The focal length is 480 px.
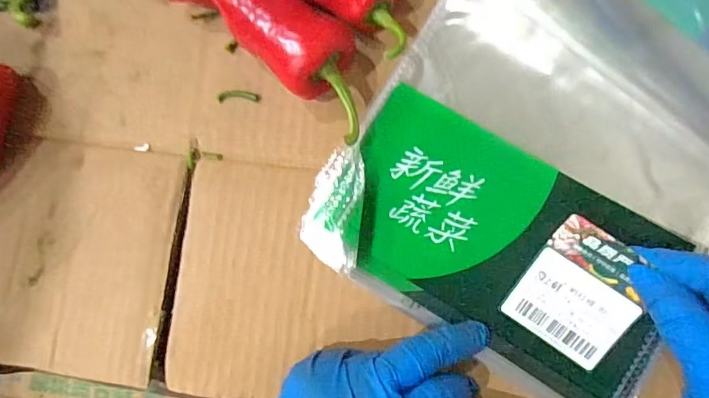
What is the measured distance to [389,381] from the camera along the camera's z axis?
241 millimetres

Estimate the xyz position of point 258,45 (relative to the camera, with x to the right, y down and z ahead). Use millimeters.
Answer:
(-55, -87, 273)

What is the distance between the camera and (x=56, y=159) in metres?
0.318

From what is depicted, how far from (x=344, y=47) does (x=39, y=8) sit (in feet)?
0.725

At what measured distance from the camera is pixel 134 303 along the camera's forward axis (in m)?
0.303

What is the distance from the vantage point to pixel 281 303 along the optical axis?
11.79 inches

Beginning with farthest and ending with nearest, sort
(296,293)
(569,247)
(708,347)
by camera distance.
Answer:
1. (296,293)
2. (569,247)
3. (708,347)

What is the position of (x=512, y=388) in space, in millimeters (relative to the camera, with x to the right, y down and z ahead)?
(90, 109, 281)

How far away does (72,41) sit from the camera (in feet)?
1.064

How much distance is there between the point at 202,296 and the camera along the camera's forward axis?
0.304 meters

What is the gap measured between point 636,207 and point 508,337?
10.5cm

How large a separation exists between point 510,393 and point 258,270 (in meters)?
0.166

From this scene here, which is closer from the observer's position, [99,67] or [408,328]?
[408,328]

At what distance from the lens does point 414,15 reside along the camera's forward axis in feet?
0.989

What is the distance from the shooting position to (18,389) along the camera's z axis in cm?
115.6

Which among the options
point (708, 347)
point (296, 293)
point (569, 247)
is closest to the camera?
point (708, 347)

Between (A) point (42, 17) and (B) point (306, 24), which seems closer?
(B) point (306, 24)

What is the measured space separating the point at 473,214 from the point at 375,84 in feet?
0.328

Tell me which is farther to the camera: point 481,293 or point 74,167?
point 74,167

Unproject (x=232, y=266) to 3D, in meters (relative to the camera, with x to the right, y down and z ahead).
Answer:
(-0.077, 0.042, 0.304)

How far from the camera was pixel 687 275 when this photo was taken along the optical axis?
0.771 ft

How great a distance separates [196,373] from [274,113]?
0.170 m

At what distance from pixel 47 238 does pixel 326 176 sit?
18.9 centimetres
